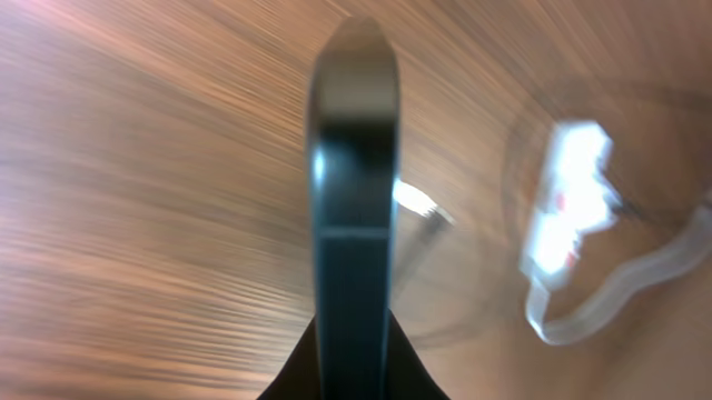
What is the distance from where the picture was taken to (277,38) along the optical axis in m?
0.251

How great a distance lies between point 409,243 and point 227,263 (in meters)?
0.180

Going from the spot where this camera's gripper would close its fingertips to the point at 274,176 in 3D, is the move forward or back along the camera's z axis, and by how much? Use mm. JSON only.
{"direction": "forward", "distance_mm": 192}

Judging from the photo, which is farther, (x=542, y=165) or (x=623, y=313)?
(x=623, y=313)

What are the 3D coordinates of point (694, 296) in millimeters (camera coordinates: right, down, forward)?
(724, 204, 764)

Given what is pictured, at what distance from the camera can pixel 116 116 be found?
228 millimetres

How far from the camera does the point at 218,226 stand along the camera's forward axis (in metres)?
0.282

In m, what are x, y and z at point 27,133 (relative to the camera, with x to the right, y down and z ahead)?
(-0.197, -0.040, 0.213)

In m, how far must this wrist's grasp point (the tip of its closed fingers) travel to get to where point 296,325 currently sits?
0.277

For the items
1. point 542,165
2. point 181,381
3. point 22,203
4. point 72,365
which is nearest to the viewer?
point 22,203

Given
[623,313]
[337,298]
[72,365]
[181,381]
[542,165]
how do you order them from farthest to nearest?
[623,313] > [542,165] > [181,381] > [72,365] > [337,298]

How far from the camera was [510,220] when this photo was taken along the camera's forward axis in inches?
16.91

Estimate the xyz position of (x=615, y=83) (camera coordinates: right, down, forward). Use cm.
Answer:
(30.6, -13.8, 42.1)

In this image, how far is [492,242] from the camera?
430 mm

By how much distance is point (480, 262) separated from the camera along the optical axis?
0.434 metres

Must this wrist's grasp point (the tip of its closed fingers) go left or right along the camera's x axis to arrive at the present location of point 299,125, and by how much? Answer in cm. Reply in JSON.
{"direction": "left", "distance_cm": 4.3}

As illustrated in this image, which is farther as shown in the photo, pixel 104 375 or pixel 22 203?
pixel 104 375

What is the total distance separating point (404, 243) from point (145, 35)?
27.6 cm

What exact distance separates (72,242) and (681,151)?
29.82 inches

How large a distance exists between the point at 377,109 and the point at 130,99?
0.241 metres

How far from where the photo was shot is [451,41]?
30.9 centimetres

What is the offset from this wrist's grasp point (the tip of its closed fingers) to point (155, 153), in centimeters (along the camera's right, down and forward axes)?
(-13.7, -6.6, 15.0)

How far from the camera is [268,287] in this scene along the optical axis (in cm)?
32.2

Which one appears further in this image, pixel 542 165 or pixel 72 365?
pixel 542 165

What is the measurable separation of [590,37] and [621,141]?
0.541 ft

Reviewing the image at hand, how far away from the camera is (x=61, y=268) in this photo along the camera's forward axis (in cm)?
24.6

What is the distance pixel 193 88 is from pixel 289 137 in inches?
2.95
